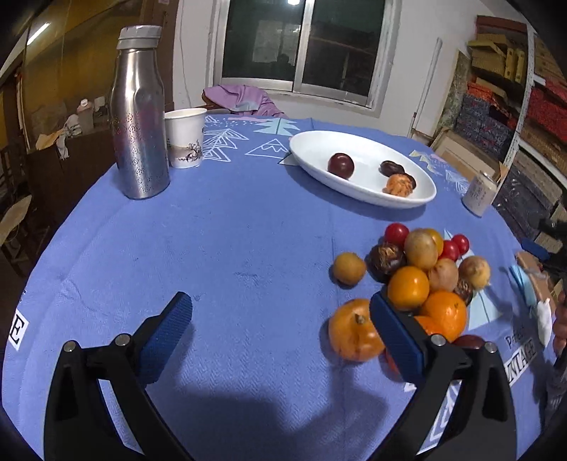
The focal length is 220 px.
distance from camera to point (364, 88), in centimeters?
122.5 cm from the camera.
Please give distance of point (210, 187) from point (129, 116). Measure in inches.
5.5 in or so.
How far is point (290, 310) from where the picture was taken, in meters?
I'd say 0.160 m.
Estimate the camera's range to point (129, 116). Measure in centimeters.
Its depth is about 16.6 cm.
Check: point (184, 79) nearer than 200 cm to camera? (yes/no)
Yes
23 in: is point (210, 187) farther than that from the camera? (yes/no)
No
